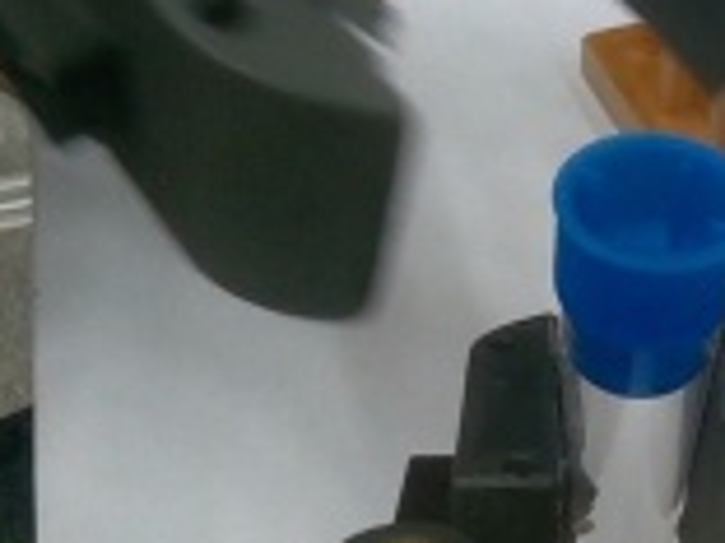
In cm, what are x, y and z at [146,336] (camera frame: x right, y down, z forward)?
(-5.5, 1.8, 27.8)

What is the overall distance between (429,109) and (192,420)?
0.133 m

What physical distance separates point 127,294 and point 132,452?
0.054 m

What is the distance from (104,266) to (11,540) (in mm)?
85

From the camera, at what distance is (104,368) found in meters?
0.272

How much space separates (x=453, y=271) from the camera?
0.280 metres

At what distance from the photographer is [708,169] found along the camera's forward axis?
66 mm

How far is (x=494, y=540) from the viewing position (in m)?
0.073

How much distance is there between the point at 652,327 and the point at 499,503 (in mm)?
17

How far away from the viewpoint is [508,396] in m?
0.084

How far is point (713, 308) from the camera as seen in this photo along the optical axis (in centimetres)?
6.6

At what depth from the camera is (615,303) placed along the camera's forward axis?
0.214 ft

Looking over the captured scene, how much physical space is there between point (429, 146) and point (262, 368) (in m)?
0.096

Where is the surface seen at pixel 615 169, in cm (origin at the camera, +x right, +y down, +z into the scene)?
(1.7, -0.7, 6.7)

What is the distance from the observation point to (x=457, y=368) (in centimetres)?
25.5

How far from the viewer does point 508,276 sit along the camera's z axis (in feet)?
0.906

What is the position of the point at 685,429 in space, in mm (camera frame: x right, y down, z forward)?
(26, 13, 78)
